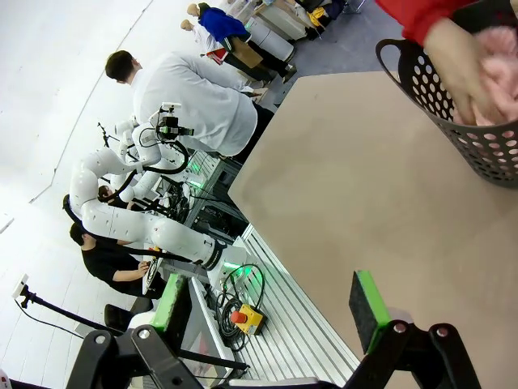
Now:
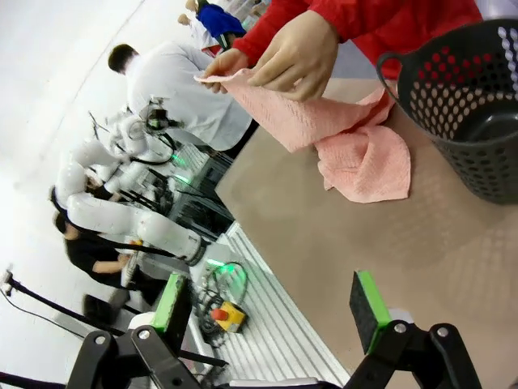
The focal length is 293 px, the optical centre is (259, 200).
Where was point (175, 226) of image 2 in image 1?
[189, 231]
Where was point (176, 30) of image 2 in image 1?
[179, 36]
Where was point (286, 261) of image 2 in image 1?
[300, 260]
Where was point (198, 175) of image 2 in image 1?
[211, 179]
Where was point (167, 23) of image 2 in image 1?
[169, 31]
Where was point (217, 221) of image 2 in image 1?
[234, 225]
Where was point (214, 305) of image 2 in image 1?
[233, 309]
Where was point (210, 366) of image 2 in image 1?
[230, 369]
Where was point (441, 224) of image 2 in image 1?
[454, 212]
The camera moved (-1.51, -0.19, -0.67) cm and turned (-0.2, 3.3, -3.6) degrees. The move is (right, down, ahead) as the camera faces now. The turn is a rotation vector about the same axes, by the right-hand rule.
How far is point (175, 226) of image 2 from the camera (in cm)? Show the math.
In image 1: (189, 231)
Lens distortion: small
Corrected for the turn = (189, 231) rotated by (0.2, -3.3, 3.6) degrees = (169, 225)
Parallax in x = 169 - 175 = -6 px, too small to triangulate
Depth ≈ 104.9 cm
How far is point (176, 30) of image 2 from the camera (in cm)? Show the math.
In image 1: (179, 36)
Lens distortion: too large to triangulate
Depth ≈ 339.0 cm
